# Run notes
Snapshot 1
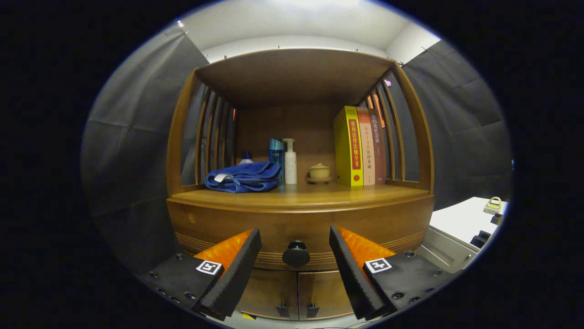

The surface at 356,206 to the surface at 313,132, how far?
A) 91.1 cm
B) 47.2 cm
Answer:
B
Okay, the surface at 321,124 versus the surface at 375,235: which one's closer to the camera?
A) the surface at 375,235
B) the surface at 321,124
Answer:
A
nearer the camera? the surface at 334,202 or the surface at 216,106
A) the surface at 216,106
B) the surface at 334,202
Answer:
B
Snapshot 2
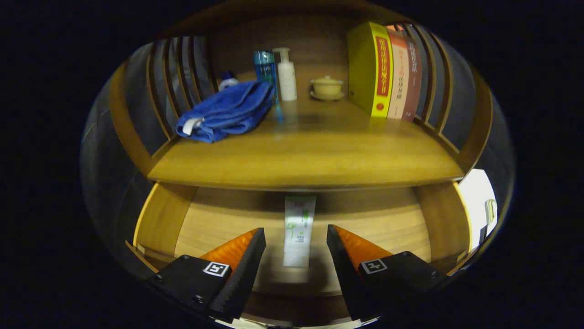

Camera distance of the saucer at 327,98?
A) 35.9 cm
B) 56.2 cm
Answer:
A
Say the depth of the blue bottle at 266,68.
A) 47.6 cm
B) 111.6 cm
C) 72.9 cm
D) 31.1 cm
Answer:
D
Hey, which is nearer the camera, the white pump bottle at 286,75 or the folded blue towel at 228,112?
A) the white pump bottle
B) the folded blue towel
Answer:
B
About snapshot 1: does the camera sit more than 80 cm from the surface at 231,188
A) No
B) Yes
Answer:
A
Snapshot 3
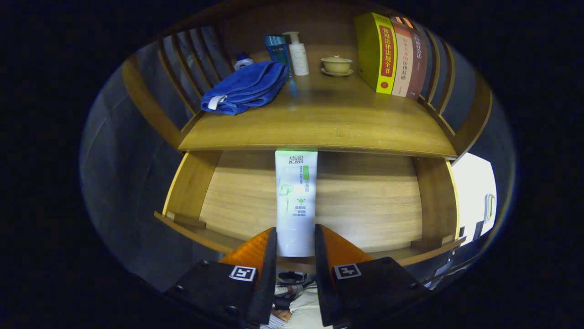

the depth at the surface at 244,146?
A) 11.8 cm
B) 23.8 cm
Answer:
B
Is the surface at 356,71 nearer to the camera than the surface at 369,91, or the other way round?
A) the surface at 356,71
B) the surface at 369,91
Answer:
B
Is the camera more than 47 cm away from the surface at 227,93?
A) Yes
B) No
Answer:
B
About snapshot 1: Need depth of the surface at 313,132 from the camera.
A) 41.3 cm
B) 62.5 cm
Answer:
B
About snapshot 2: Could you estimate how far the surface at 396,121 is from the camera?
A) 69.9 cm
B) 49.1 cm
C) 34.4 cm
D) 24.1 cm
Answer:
D
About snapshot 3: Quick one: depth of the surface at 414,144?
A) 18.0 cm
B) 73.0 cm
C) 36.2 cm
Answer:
A
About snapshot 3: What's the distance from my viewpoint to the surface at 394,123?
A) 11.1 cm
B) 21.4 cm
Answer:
B
